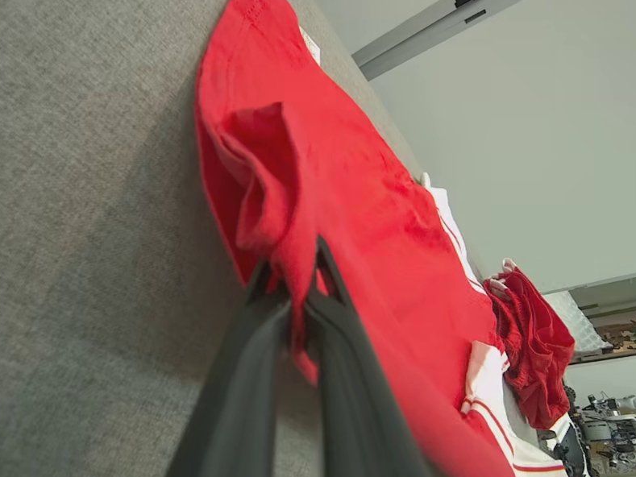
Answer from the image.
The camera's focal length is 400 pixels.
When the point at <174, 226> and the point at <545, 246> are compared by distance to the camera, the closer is the point at <174, 226>.
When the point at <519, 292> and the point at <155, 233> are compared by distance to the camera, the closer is the point at <155, 233>.
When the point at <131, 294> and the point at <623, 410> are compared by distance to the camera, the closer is the point at <131, 294>.
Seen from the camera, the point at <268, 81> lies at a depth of twenty-one centimetres.
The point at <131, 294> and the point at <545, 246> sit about one hundred fourteen centimetres from each other.
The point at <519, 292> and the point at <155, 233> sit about forty-six centimetres from each other.
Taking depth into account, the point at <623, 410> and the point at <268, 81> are three hundred forty-seven centimetres apart.
